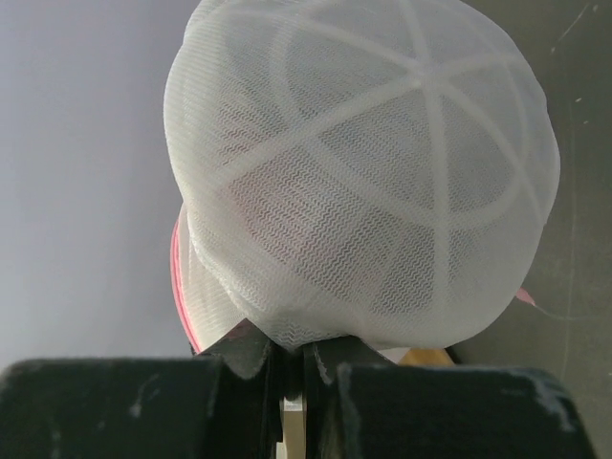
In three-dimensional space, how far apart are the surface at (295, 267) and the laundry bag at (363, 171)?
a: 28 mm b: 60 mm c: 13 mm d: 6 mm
a
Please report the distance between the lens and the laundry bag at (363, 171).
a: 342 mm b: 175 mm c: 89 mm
c
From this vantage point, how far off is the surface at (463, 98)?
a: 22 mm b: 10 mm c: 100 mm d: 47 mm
c
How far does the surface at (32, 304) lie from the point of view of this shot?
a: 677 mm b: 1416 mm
a
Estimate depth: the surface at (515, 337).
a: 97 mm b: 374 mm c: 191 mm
b
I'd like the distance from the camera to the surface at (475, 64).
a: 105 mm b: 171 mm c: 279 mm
a
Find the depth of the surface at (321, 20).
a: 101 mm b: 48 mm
a
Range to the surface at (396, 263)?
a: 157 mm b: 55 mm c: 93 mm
c
